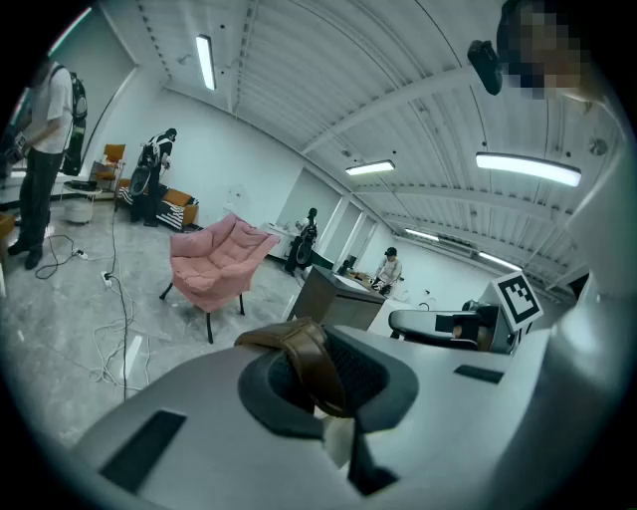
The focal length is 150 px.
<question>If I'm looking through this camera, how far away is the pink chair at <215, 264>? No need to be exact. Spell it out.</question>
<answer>One hundred seventeen centimetres.</answer>
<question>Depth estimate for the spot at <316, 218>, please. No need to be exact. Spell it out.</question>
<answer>Four hundred twenty-six centimetres.</answer>
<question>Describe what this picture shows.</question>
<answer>A fisheye view of a bright white room with a pink armchair, a grey cabinet, cables on the floor and several people, with part of a grey device and a brown strap up close.</answer>
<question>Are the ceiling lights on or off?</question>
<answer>The ceiling lights are on.</answer>
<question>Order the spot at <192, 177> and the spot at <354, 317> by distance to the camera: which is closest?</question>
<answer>The spot at <354, 317>.</answer>
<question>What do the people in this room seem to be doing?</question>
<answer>Several people wearing backpack-like gear seem to be standing and working at different spots around the room.</answer>
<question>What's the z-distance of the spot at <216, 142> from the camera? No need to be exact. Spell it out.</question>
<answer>Two hundred thirty-nine centimetres.</answer>
